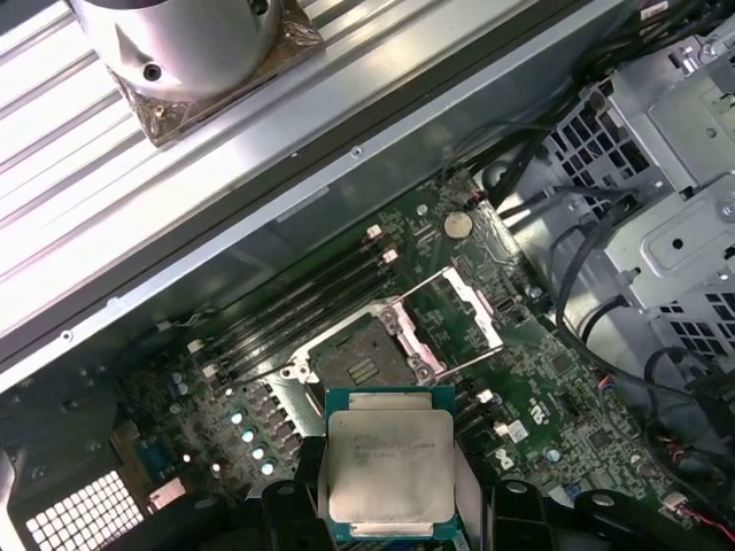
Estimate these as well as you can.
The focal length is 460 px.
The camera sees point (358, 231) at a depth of 13.0 in.
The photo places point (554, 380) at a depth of 12.7 in.
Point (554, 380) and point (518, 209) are 5.0 in apart.
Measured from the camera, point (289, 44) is 14.0 in away.
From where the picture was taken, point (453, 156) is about 12.4 in away.
